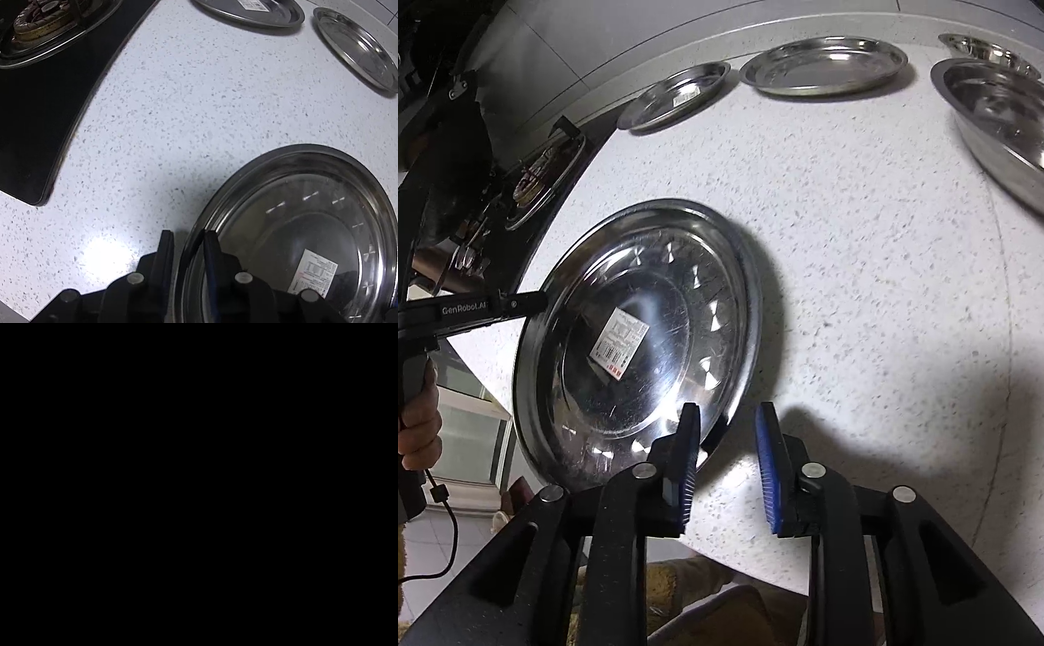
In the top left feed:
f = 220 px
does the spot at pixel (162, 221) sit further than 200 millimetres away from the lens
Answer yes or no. No
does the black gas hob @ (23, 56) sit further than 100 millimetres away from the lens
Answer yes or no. Yes
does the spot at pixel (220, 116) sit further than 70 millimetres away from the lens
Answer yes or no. Yes
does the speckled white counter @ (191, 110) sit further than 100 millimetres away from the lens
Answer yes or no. Yes
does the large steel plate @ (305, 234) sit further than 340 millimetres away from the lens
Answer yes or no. No
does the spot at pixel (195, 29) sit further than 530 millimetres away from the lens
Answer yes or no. No
